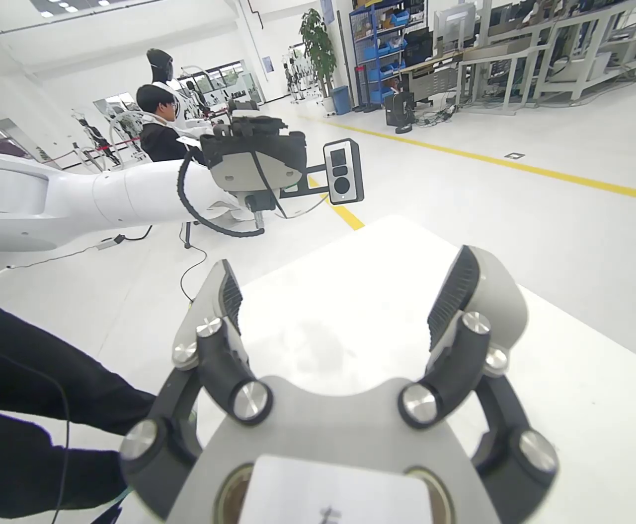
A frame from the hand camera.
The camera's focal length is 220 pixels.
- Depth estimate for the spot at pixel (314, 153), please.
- Roughly 3469 millimetres from the viewpoint.
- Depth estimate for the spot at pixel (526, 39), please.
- Roughly 2556 millimetres from the viewpoint.
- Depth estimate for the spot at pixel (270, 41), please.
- Roughly 5465 millimetres from the viewpoint.
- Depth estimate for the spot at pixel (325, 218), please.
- Roughly 2049 millimetres from the viewpoint.
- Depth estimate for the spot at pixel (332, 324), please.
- Roughly 442 millimetres from the viewpoint.
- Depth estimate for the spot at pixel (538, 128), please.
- Roughly 2443 millimetres from the viewpoint.
